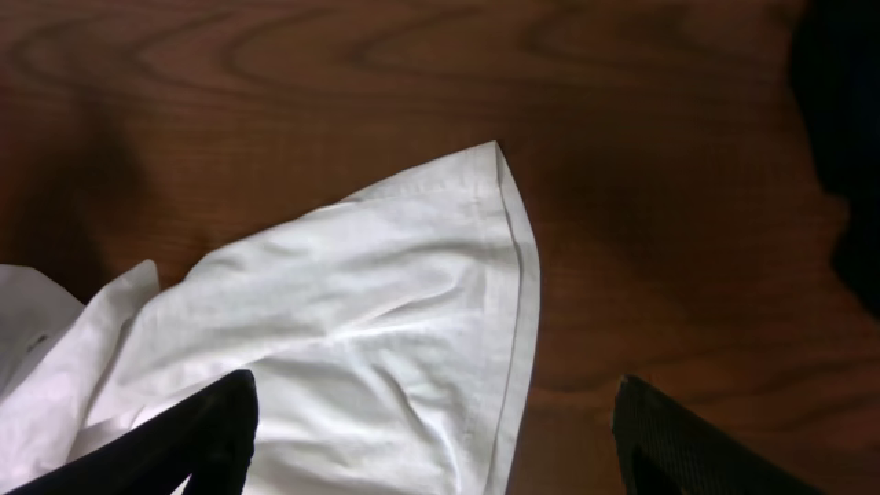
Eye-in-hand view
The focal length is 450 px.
Q: Should the camera pan right to bring the black garment at (x=835, y=50) to the centre of the shot?
A: yes
Q: Using clock directions with 12 straight ahead, is the black garment at (x=835, y=50) nearer 9 o'clock or 3 o'clock for someone behind the camera facing the same way?
A: 3 o'clock
